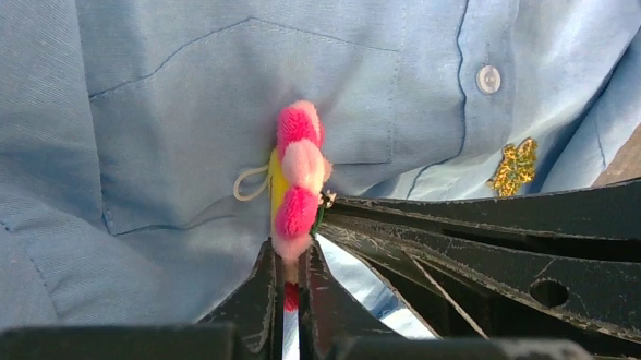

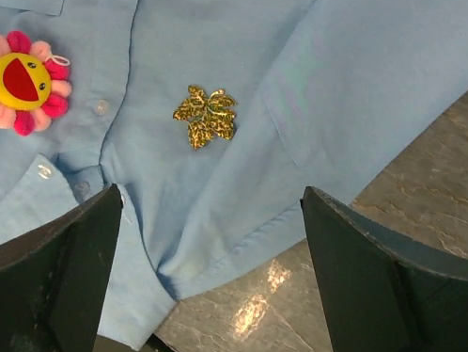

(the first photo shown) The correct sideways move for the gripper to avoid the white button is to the left.
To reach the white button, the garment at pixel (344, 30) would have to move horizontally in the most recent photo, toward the left.
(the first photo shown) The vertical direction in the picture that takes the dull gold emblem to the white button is up.
